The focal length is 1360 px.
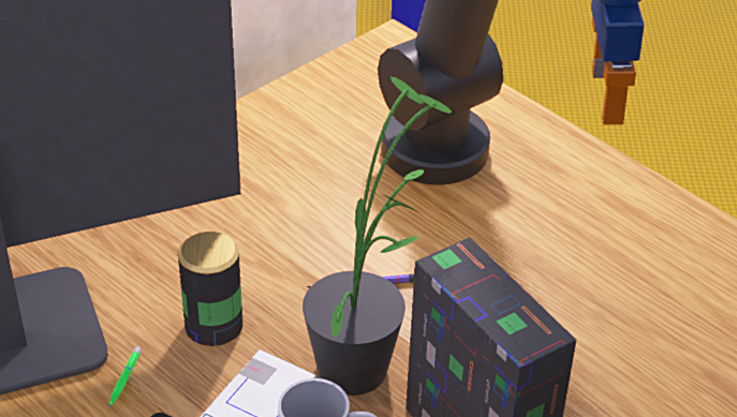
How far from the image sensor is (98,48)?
4.366 ft

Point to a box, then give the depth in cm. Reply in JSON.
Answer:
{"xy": [486, 366], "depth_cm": 126.8}

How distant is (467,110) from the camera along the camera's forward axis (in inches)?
68.09

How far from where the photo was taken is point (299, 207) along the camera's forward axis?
1.711 m

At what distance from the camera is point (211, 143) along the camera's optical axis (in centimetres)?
145.7

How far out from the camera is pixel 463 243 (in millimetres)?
1338

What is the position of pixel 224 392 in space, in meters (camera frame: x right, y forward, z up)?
(-0.146, 1.374, -0.187)

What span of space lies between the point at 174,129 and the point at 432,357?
361 mm

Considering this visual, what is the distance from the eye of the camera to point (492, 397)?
50.37 inches

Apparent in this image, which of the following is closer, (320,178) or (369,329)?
(369,329)

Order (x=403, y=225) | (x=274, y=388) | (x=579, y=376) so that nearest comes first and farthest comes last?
(x=274, y=388), (x=579, y=376), (x=403, y=225)

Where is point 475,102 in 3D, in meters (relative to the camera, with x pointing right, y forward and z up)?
(0.135, 1.710, 0.134)

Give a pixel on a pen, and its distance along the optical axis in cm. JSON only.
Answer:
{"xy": [124, 375], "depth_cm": 147.9}

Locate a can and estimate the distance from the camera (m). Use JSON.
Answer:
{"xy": [210, 288], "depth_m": 1.461}

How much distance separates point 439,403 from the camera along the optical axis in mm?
1385

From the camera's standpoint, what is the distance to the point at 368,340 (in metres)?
1.402

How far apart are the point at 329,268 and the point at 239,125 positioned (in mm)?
304

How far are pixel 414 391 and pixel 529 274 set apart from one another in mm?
272

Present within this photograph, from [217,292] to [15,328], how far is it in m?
0.226

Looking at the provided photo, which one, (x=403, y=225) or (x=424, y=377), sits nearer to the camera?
(x=424, y=377)
